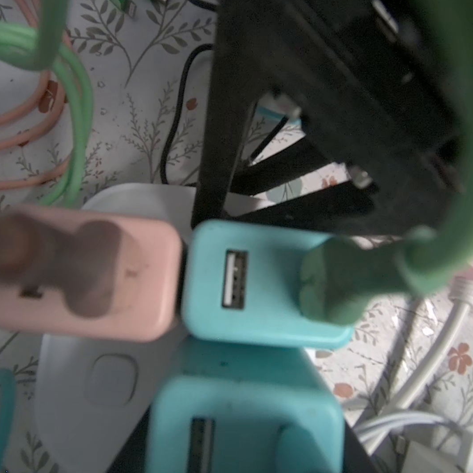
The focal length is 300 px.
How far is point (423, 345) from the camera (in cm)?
14.9
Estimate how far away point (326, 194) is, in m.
0.088
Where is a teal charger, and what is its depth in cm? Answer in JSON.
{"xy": [246, 429], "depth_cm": 6.0}
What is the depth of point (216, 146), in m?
0.076
